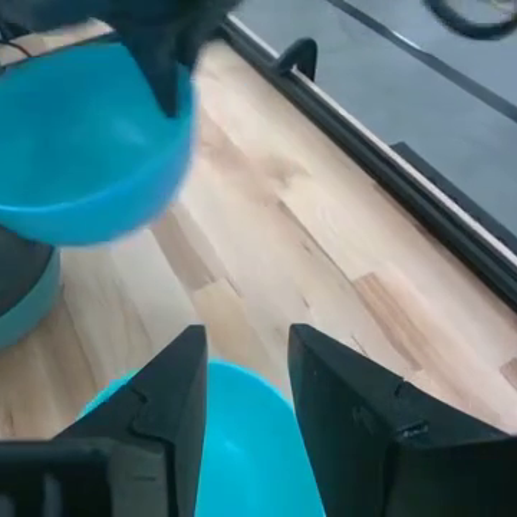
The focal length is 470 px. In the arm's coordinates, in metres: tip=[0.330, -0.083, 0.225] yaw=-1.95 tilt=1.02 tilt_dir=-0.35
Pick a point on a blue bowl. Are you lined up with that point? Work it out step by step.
Blue bowl: at (68, 150)
Where the gripper would land if it went straight down: below the picture
Gap right in the picture ≈ -0.110 m
Gap up in the picture ≈ 0.207 m
Picture right, in the arm's axes = (cos(yaw), sin(yaw)) = (cos(-1.95), sin(-1.95)) = (-0.370, -0.929)
Picture up, in the arm's axes = (-sin(yaw), cos(yaw)) = (0.929, -0.370)
Move = gap right · picture right + gap up · picture up = -0.110 · (-0.370, -0.929) + 0.207 · (0.929, -0.370) = (0.233, 0.026) m
Goal = tip + move = (0.330, -0.083) + (0.233, 0.026) = (0.563, -0.057) m
Distance to move = √(0.233² + 0.026²) = 0.234 m
Lined up (within 0.02 m)? 0.234 ≥ 0.02, so no
